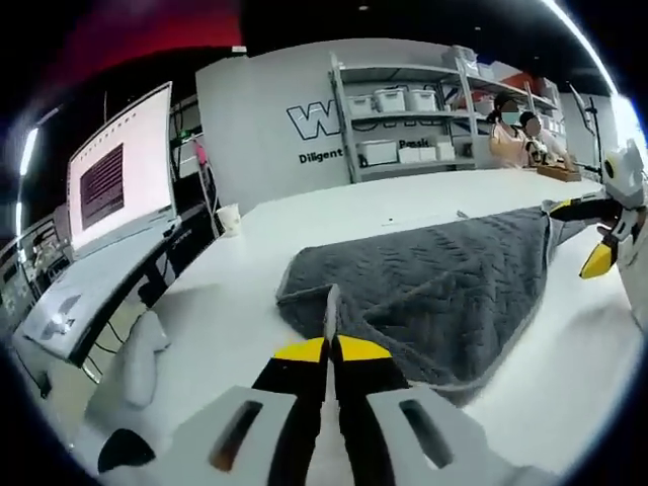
Between the grey towel @ (x=446, y=289) and the white table @ (x=253, y=304), the one lying at greater depth is the white table.
Seen from the camera, pixel (x=211, y=216) lies at a depth of 93 in.
Pixel (x=369, y=93) is at a depth of 86 in.
Measured from the camera, pixel (x=247, y=102) is 83 in away.
